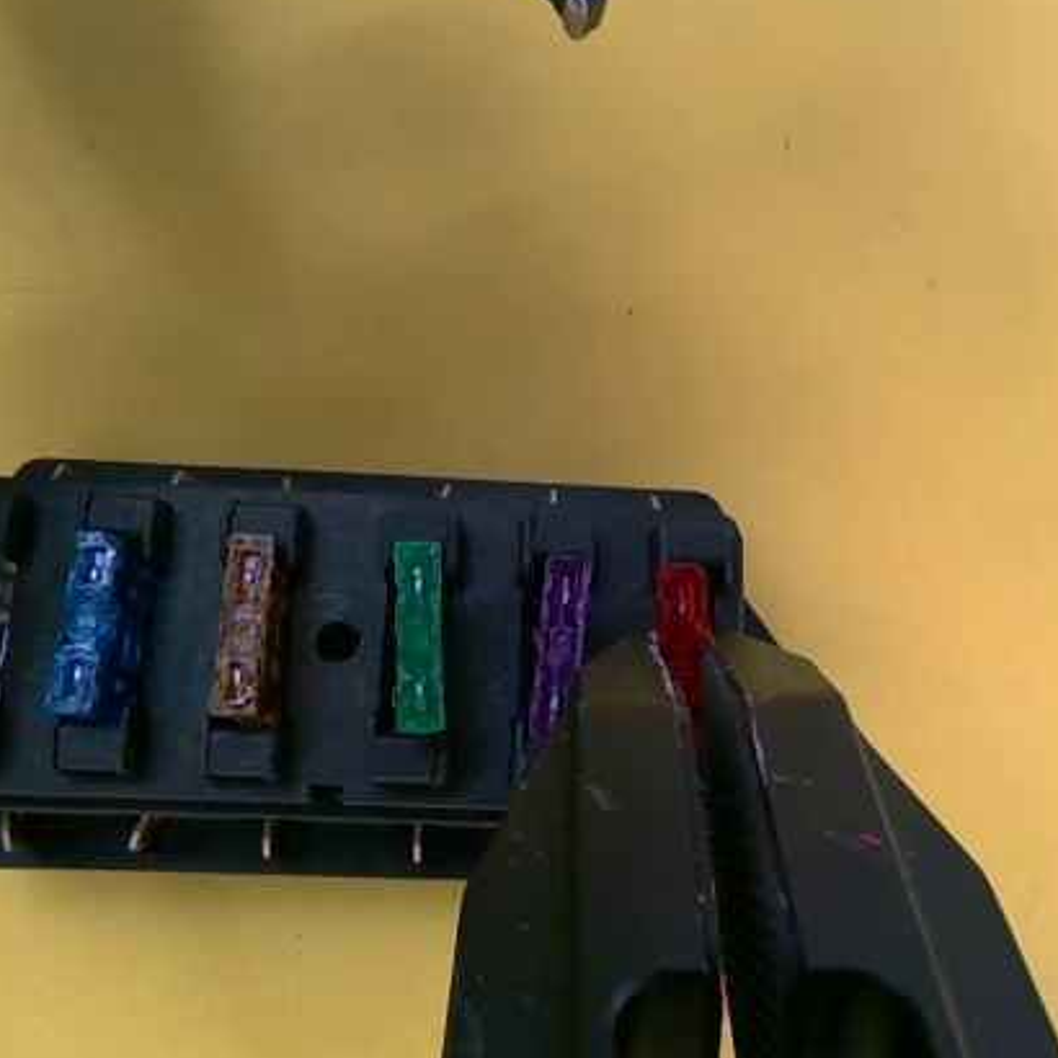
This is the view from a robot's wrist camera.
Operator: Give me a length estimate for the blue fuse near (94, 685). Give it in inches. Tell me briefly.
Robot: Approximately 0.8 in.
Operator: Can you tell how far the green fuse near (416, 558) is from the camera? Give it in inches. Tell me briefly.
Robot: 4.5 in from the camera.
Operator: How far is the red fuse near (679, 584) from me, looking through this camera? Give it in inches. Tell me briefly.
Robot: 4.1 in from the camera.
